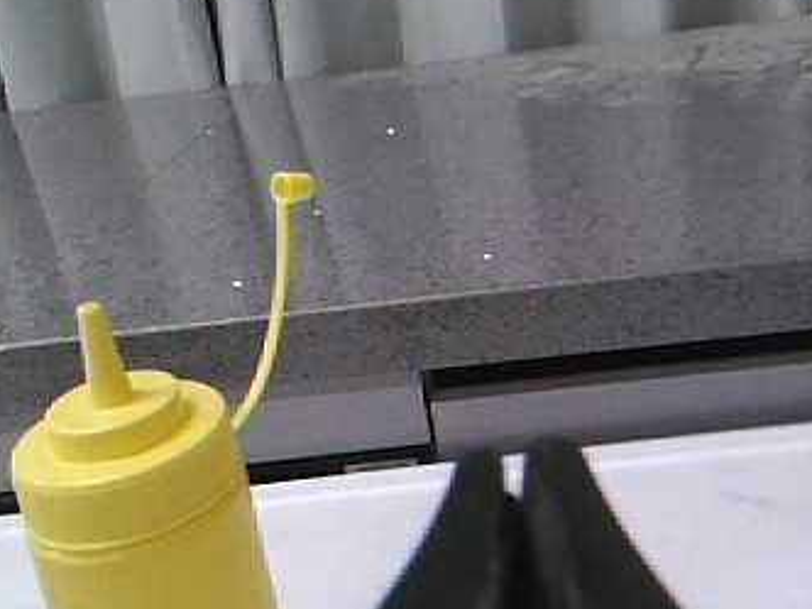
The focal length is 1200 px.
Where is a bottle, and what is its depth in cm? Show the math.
Location: (128, 475)
Endpoints: (16, 491), (251, 500)
Size in the image = √((251 - 16)² + (500 - 491)²) = 235 px
Real size ≈ 6.4 cm
Distance from the camera = focal length × real size / size in the image = 1200 × 6.4 / 235 = 32.7 cm
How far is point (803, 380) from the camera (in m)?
0.624
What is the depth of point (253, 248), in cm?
70.6
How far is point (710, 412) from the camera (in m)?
0.631
